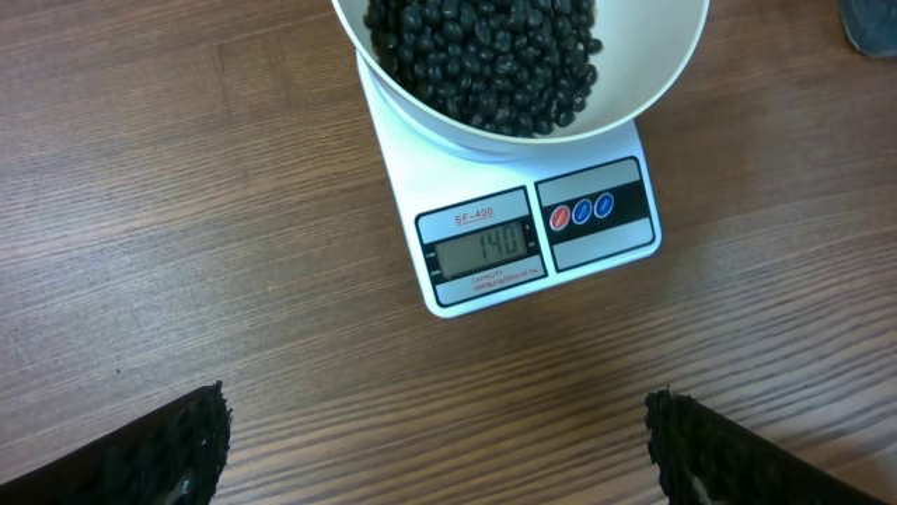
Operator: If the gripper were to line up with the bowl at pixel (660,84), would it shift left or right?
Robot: Right
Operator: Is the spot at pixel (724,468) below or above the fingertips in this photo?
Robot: Below
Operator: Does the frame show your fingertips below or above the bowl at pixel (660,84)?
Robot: Below
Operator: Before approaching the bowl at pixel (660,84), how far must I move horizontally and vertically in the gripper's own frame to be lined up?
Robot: Right by 9.0 cm; up by 5.2 cm
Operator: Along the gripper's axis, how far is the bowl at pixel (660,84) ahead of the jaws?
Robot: Approx. 13.2 cm
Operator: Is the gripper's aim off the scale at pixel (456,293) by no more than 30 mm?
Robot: No
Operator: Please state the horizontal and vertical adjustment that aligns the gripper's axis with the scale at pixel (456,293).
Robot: Right by 0.4 cm; down by 6.4 cm
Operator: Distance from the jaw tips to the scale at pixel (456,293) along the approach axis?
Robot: Approx. 15.4 cm
